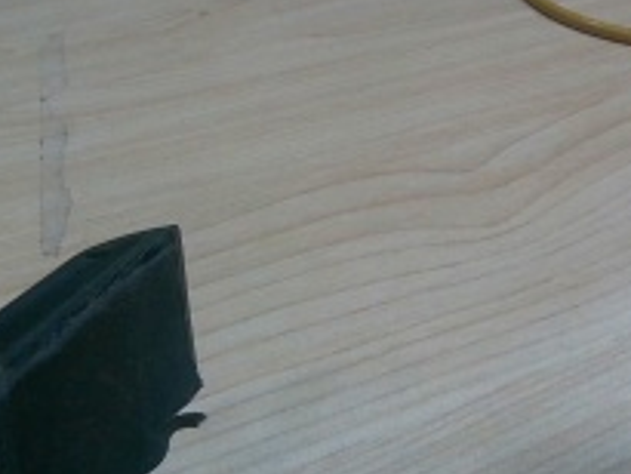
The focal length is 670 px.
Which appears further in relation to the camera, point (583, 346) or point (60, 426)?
point (583, 346)

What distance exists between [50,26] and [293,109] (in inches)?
5.73

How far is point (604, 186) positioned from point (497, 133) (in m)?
0.041

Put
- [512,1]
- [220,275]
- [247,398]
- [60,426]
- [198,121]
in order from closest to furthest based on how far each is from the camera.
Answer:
[60,426] → [247,398] → [220,275] → [198,121] → [512,1]

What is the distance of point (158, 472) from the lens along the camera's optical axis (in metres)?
0.146

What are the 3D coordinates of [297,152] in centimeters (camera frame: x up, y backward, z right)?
(2.7, -22.1, -0.5)

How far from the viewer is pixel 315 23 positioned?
288 millimetres

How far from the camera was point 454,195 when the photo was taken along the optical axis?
191 mm

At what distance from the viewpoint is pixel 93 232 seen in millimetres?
209

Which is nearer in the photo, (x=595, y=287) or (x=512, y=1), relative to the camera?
(x=595, y=287)

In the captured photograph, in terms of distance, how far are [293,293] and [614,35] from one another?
0.533ft

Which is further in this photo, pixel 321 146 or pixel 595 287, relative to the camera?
pixel 321 146

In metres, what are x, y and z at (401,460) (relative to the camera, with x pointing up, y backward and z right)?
(-0.045, -0.135, 0.018)

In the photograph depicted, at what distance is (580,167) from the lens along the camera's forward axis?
0.624 feet

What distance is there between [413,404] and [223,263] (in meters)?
0.070

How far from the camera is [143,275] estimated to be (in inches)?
3.26

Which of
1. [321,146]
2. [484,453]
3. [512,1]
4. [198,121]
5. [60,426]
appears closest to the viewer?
[60,426]

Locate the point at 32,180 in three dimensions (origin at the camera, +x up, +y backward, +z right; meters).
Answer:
(0.018, -0.235, -0.089)

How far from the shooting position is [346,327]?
0.537ft

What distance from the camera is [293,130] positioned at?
23.1cm

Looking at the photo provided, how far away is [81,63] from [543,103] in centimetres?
18.7

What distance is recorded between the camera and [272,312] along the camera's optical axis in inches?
6.77
